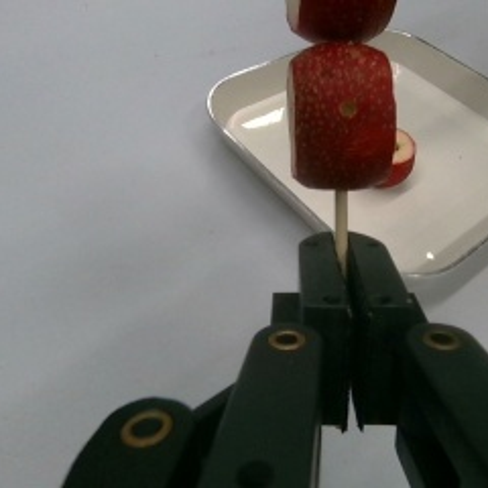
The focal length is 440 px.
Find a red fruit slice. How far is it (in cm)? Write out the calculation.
Position in the image: (338, 76)
Edge pixels: (341, 43), (341, 188)
Size in pixels = 188 - 43 = 145 px
Physical size: about 2.7 cm
Distance = focal length * physical size / size in pixels = 440 * 2.7 / 145 = 8.2 cm
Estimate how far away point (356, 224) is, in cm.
19.9
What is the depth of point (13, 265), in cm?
17.5
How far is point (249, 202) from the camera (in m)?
0.205
